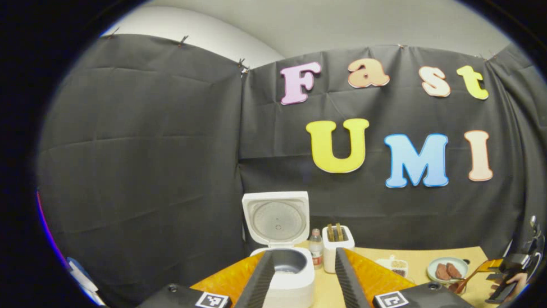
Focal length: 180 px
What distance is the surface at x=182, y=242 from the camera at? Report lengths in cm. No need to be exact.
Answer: 83 cm.
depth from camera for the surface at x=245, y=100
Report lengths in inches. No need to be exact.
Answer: 57 in.
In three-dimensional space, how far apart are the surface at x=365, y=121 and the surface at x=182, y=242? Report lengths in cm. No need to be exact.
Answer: 132 cm.
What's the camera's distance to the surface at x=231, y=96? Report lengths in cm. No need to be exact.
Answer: 139 cm.
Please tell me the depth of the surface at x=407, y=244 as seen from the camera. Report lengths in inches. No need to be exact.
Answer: 28 in.
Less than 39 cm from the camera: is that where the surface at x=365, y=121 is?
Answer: No.
